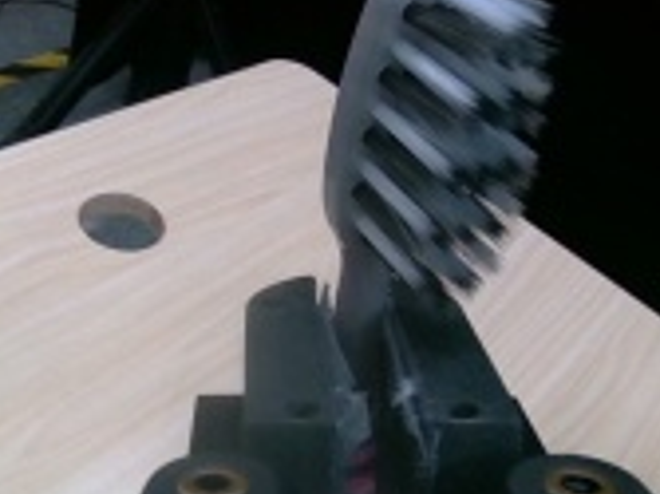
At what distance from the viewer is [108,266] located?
1.489ft

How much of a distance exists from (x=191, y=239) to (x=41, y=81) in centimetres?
132.1

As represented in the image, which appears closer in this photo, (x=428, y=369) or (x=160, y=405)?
(x=428, y=369)

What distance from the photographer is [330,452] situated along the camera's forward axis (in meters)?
0.078

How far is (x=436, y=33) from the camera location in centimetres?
8.5

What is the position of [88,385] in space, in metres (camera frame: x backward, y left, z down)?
(-0.393, 0.113, 0.065)

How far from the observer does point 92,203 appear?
1.604 feet

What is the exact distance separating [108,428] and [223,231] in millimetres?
160

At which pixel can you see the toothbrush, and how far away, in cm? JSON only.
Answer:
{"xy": [424, 120], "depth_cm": 8.7}

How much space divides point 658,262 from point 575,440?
0.587m

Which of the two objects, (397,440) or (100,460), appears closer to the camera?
(397,440)

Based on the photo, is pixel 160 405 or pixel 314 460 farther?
pixel 160 405

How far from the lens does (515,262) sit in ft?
1.896

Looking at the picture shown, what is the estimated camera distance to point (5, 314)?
40.7 cm

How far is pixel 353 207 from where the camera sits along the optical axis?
0.309 ft

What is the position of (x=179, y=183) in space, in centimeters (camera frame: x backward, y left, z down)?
(-52.4, 9.3, -3.8)

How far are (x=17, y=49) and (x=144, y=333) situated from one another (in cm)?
147.8

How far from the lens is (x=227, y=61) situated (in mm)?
1484
